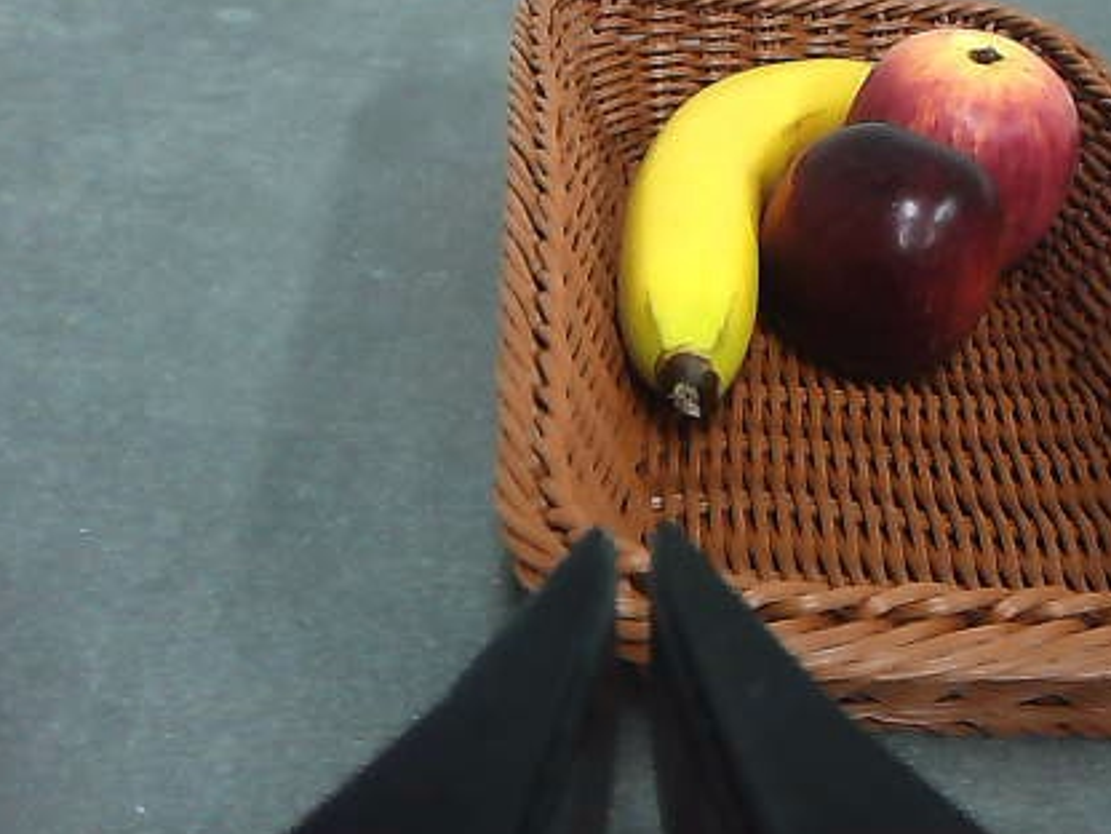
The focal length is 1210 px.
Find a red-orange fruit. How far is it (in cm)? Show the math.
Pixel: (978, 110)
Edges: (897, 43), (1062, 202)
Span in pixels = sqrt((1062 - 897)^2 + (202 - 43)^2) = 229 px
True span: about 6.7 cm
Depth = focal length * true span / span in pixels = 1210 * 6.7 / 229 = 35.4 cm
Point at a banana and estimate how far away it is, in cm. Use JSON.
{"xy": [709, 220], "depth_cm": 31.4}
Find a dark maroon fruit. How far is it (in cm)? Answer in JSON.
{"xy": [882, 244], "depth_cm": 30.2}
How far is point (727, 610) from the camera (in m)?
0.101
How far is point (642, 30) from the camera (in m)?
0.424
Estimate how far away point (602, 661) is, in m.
0.100
